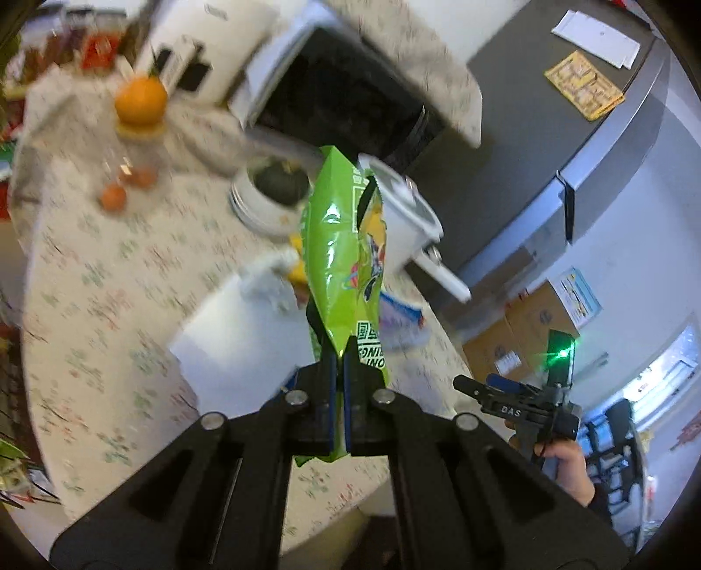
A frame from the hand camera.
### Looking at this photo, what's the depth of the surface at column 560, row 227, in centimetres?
67.1 cm.

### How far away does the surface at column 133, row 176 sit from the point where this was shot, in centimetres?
28.9 cm.

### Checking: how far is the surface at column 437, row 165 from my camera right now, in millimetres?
816 mm.

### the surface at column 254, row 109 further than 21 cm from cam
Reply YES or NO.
YES.

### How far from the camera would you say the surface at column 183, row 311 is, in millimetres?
285 mm.

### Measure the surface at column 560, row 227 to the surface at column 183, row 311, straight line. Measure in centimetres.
102.9 cm.

